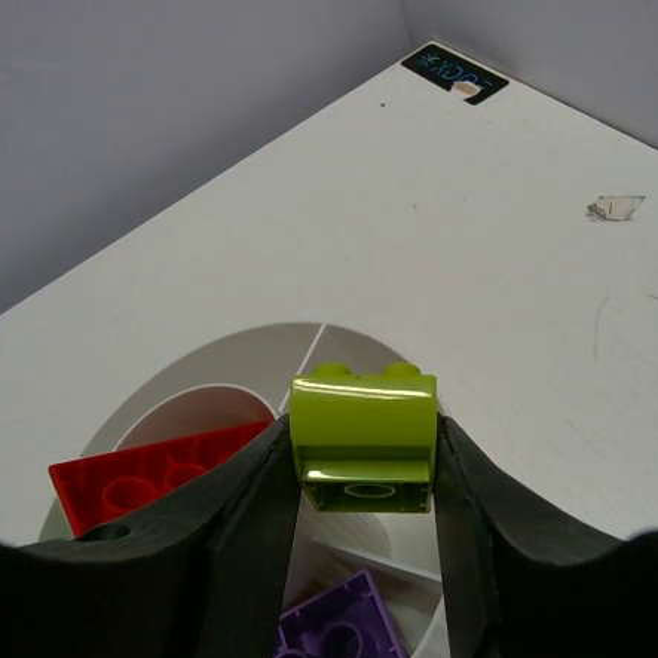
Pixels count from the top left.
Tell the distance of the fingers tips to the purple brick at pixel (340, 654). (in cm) About 6.4 cm straight-line.
